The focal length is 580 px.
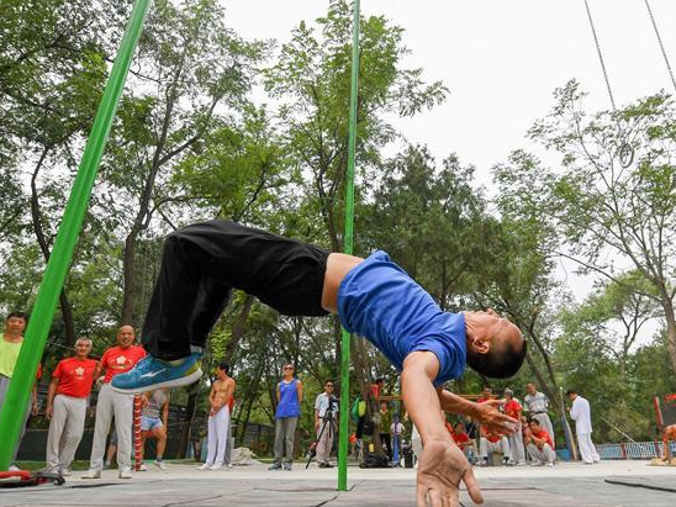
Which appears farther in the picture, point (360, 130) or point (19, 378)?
point (360, 130)

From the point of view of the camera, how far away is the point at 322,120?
1757 cm

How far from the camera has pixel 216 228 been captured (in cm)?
302

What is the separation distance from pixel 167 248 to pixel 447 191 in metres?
20.2

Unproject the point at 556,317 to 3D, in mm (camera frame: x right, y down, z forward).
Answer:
(11810, 3452, 29842)

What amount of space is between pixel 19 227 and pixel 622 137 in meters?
18.2

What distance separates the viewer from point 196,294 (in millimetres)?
3110

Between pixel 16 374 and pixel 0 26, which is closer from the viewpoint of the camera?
pixel 16 374

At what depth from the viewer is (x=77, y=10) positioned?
13.9 meters

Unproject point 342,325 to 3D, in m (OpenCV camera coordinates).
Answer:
(0.04, 0.39, 3.21)

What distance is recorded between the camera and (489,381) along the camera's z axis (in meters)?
24.6

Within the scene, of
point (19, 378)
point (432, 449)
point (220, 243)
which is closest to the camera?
point (432, 449)

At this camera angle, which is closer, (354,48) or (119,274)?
(354,48)

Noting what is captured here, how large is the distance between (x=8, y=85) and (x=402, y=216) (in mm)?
12476

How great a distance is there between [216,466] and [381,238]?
11374 mm

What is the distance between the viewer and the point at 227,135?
56.9ft

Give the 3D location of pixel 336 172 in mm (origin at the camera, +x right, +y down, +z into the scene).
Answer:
(7, -2533, 18024)

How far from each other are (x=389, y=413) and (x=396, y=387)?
144 cm

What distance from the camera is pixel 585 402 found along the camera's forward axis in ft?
42.4

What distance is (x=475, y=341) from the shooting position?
249 cm

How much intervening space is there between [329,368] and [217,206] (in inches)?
432

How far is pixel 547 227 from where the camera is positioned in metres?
19.3

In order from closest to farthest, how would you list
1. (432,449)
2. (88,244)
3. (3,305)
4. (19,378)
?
(432,449), (19,378), (88,244), (3,305)
